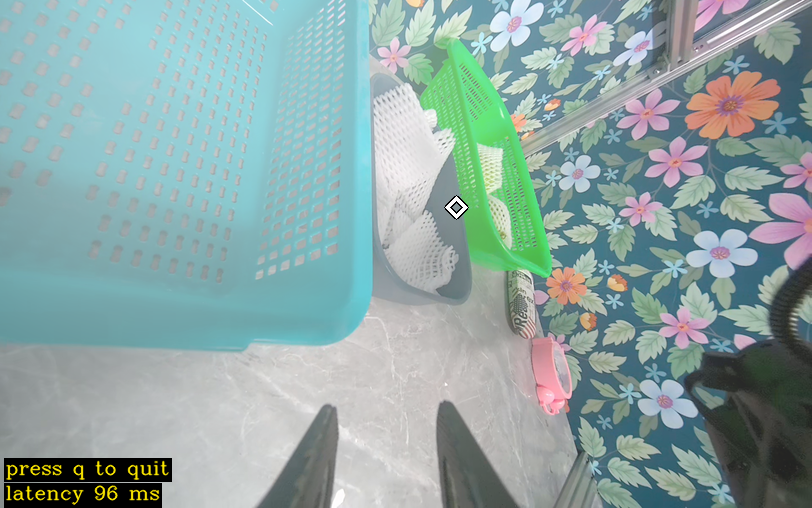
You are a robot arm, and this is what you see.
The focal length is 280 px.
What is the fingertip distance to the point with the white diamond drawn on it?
around 0.316 m
